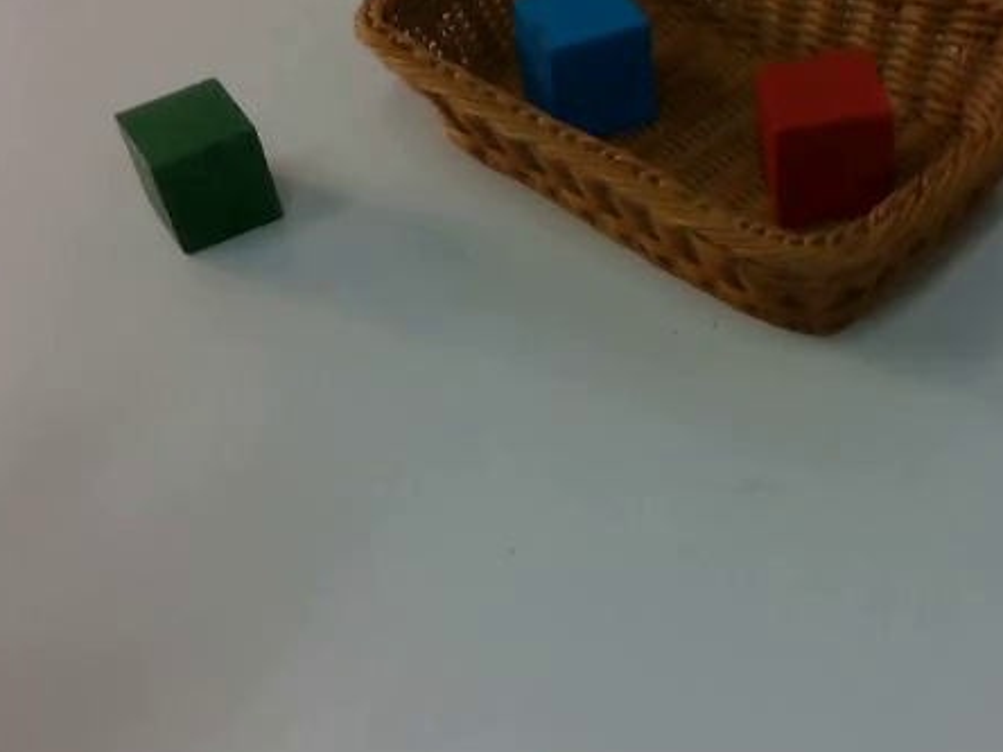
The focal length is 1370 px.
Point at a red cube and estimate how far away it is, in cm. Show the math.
Location: (827, 116)
Edge pixels: (763, 148), (894, 125)
Size in the image = √((894 − 763)² + (148 − 125)²) = 133 px
Actual size ≈ 5.3 cm
Distance from the camera = focal length × actual size ÷ size in the image = 1370 × 5.3 ÷ 133 = 54.6 cm
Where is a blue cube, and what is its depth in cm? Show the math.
Location: (586, 44)
Edge pixels: (522, 69), (651, 47)
Size in the image = √((651 − 522)² + (69 − 47)²) = 131 px
Actual size ≈ 6.2 cm
Distance from the camera = focal length × actual size ÷ size in the image = 1370 × 6.2 ÷ 131 = 64.8 cm
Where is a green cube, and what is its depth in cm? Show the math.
Location: (195, 145)
Edge pixels: (173, 92), (230, 235)
Size in the image = √((230 − 173)² + (235 − 92)²) = 154 px
Actual size ≈ 6.6 cm
Distance from the camera = focal length × actual size ÷ size in the image = 1370 × 6.6 ÷ 154 = 58.7 cm
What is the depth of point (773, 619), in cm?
47.1
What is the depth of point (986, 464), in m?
0.51
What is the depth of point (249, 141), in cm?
60.3
